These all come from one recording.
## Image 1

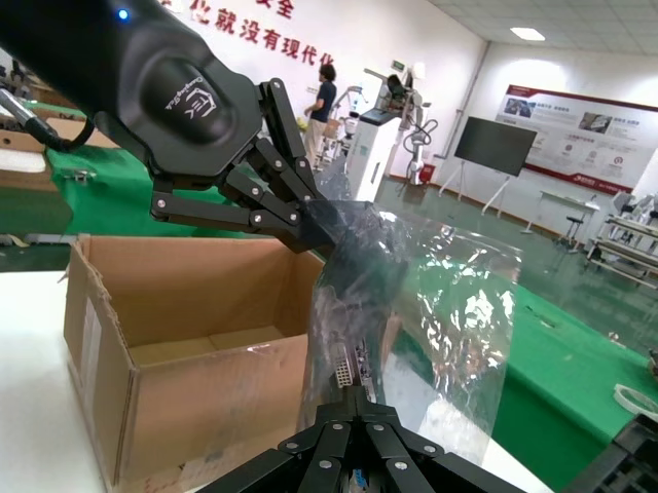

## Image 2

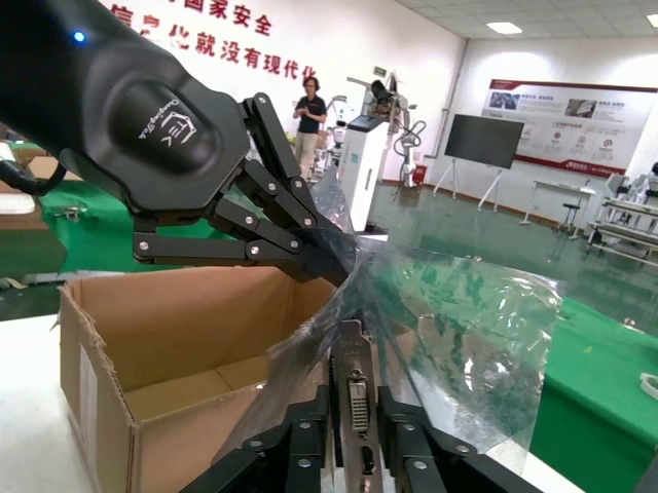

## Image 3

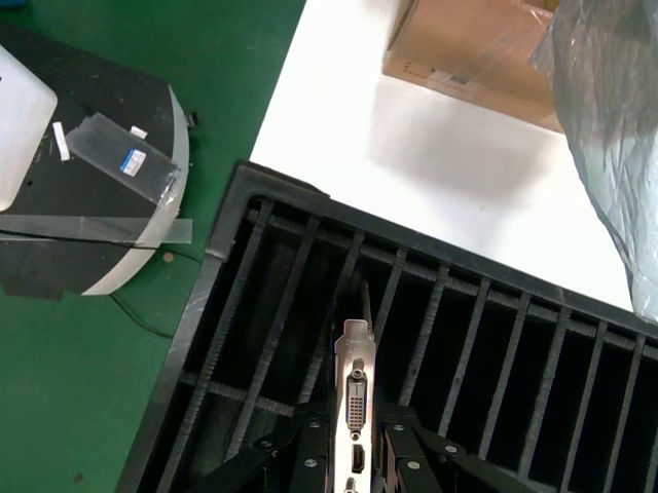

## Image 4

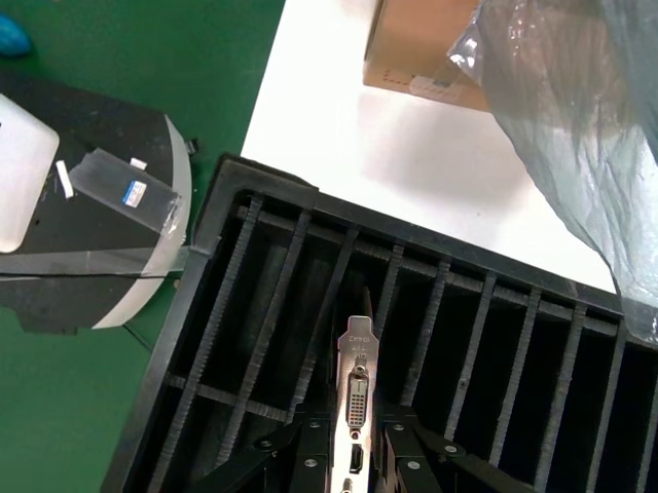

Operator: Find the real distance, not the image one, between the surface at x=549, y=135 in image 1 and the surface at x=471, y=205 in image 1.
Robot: 1.77 m.
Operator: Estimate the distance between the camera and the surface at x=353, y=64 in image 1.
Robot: 7.01 m.
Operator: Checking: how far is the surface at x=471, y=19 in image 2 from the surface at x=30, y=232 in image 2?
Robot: 7.34 m.
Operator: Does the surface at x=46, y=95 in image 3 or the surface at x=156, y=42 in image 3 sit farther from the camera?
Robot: The surface at x=156, y=42 in image 3.
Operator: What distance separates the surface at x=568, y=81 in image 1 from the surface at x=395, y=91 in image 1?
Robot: 5.18 m.
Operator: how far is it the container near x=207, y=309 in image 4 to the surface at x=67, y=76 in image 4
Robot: 1.21 m.
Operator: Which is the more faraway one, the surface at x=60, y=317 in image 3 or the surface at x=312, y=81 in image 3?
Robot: The surface at x=60, y=317 in image 3.
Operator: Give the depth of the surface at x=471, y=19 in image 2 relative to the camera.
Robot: 6.98 m.
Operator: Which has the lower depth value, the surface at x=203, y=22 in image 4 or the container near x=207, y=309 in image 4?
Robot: The container near x=207, y=309 in image 4.
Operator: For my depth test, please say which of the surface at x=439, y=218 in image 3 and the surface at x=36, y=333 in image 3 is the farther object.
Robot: The surface at x=36, y=333 in image 3.
